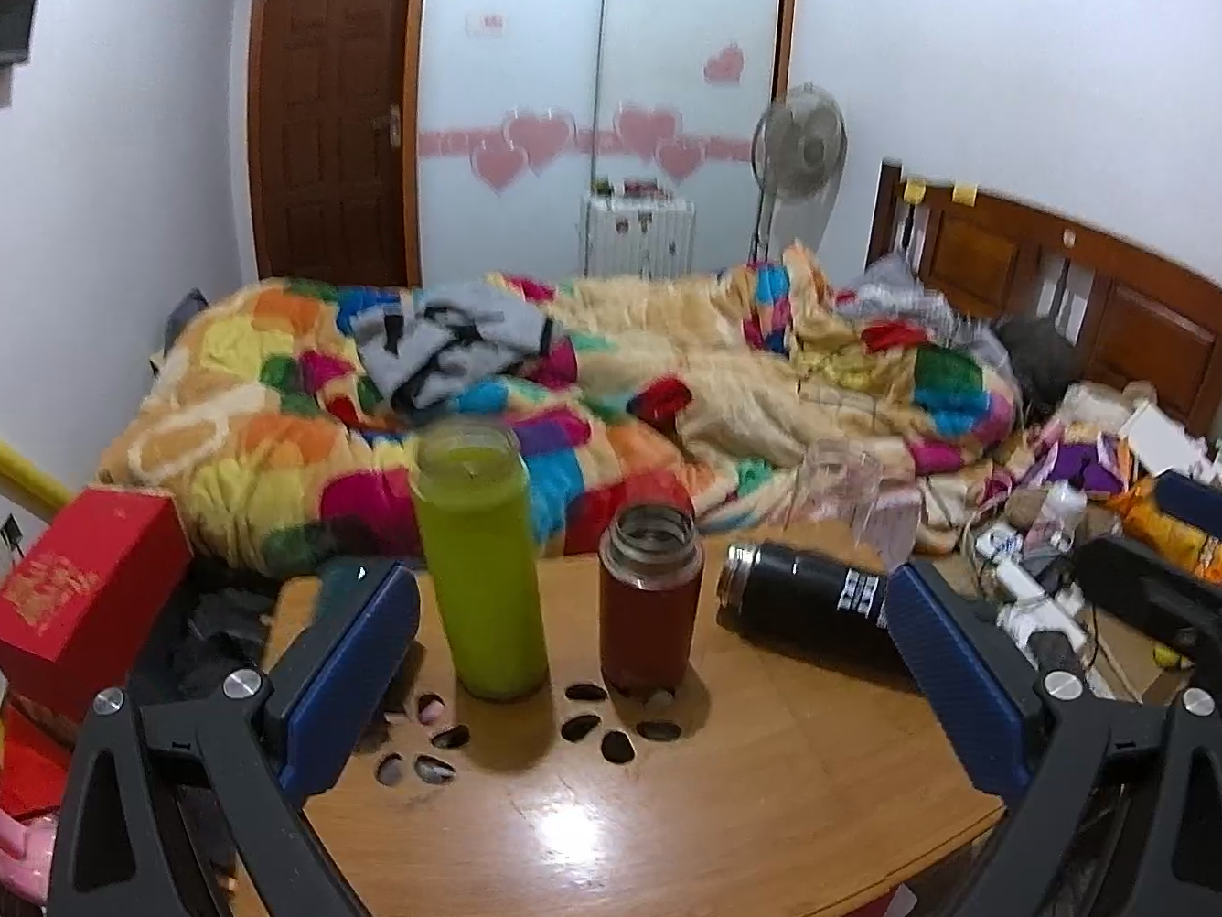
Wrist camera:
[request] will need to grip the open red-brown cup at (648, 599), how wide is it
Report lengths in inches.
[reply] 2.2 inches.
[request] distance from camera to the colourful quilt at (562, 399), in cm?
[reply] 77.5 centimetres.
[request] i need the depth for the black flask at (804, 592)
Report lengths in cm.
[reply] 36.4 centimetres.
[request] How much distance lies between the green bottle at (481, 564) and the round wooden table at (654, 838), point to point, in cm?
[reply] 18.3 centimetres.
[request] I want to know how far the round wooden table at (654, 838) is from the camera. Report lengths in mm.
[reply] 243 millimetres.
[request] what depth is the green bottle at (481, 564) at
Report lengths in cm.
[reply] 27.2 centimetres.
